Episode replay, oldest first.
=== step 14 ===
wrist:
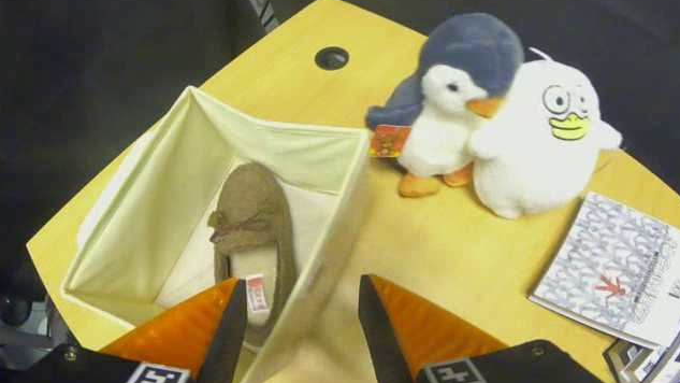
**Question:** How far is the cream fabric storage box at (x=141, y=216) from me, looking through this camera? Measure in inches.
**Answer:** Depth: 12.2 inches.

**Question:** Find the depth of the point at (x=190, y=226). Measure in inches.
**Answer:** 16.0 inches or so.

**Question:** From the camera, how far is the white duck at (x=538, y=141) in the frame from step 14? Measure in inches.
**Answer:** It's 11.3 inches away.

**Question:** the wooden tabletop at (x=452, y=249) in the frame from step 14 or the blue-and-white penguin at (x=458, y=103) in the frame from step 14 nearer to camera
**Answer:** The blue-and-white penguin is closest.

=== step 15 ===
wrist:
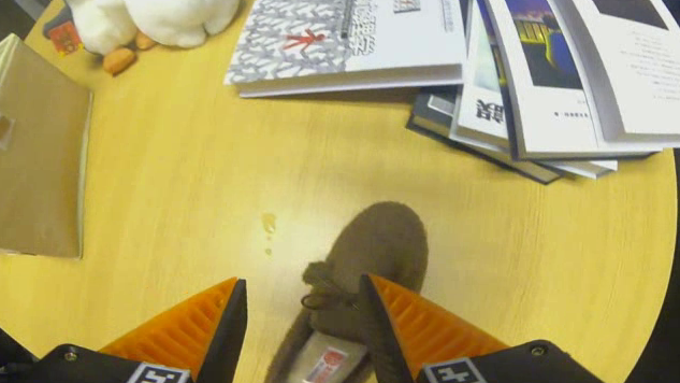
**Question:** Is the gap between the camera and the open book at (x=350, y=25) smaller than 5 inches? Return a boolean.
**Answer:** false

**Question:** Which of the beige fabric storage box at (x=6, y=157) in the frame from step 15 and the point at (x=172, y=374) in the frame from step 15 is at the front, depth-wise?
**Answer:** The point at (x=172, y=374) in the frame from step 15 is the nearer one.

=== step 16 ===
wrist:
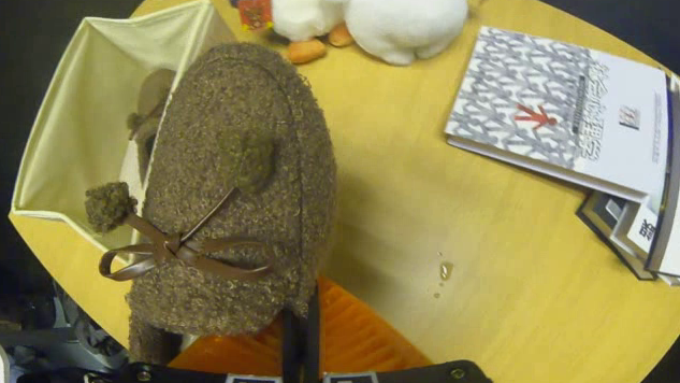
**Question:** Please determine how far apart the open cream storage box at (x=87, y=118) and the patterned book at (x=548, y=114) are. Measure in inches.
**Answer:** Somewhere around 20.4 inches.

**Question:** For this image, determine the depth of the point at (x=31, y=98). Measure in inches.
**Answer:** 25.4 inches from the camera.

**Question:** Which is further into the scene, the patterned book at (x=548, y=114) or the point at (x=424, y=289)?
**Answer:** The farther one is the point at (x=424, y=289).

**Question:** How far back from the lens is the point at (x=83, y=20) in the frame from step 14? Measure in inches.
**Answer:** 20.5 inches from the camera.

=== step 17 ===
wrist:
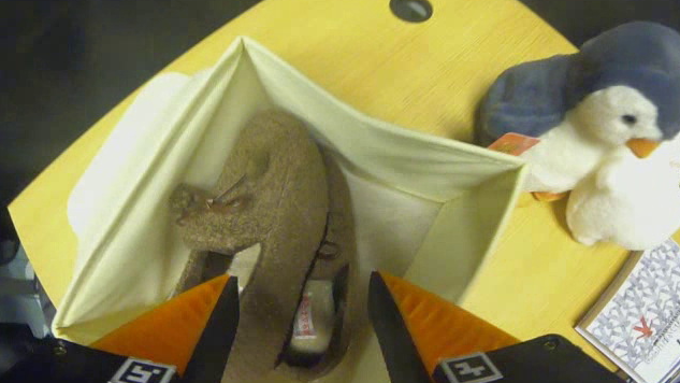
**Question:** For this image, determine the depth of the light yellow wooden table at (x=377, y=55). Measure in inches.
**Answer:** Roughly 14.7 inches.

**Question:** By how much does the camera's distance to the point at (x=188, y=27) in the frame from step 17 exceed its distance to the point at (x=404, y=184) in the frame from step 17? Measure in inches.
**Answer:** I'd say 15.4 inches.

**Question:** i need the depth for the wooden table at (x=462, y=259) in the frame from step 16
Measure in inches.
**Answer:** 13.9 inches from the camera.

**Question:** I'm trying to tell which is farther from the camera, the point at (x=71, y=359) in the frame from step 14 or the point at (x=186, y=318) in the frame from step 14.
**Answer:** The point at (x=186, y=318) in the frame from step 14, by depth.

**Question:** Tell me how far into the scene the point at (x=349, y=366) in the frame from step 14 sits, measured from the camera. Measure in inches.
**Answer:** About 13.7 inches from the camera.

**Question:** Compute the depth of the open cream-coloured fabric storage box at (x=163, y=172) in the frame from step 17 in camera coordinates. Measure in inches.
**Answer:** About 7.6 inches from the camera.

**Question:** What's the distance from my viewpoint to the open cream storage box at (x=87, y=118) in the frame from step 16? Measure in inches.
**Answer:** Close to 13.3 inches.

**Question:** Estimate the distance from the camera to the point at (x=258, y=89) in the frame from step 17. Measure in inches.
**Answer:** Depth: 9.2 inches.

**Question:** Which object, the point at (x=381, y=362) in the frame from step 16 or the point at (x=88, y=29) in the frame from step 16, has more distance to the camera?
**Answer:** The point at (x=88, y=29) in the frame from step 16 is the farther one.

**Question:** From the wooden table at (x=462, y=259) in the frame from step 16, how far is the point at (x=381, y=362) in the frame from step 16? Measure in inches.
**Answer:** Roughly 11.4 inches in a straight line.

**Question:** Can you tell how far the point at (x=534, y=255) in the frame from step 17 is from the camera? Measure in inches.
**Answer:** Maybe 12.7 inches.

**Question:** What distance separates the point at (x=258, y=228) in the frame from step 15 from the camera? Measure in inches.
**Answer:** 13.0 inches.

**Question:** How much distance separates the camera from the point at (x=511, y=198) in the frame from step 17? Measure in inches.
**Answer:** It's roughly 6.7 inches from the lens.

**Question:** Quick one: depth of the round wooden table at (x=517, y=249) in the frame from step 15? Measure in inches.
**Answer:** Close to 11.7 inches.

